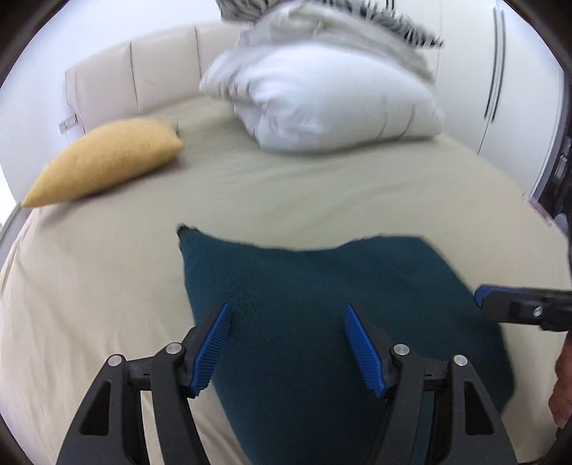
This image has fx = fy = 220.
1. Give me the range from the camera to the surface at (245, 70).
It's roughly 349 mm from the lens.
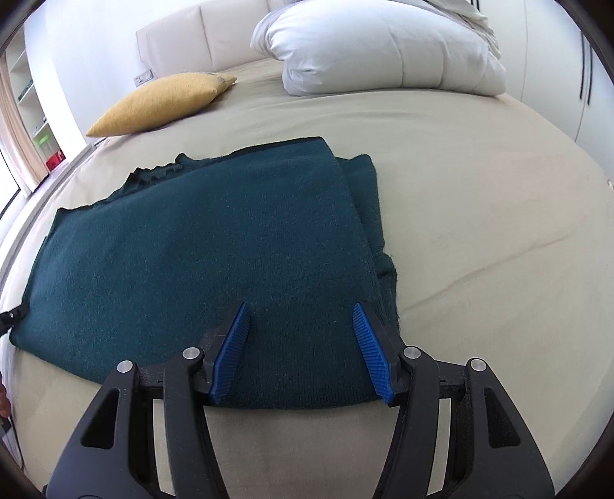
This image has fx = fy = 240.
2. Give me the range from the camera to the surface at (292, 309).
It's roughly 119 mm from the lens.
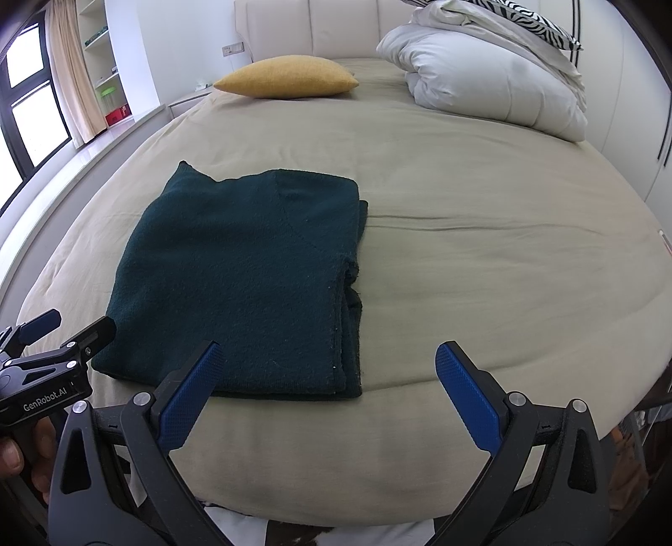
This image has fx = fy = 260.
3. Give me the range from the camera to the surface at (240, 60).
It's roughly 1375 mm from the lens.
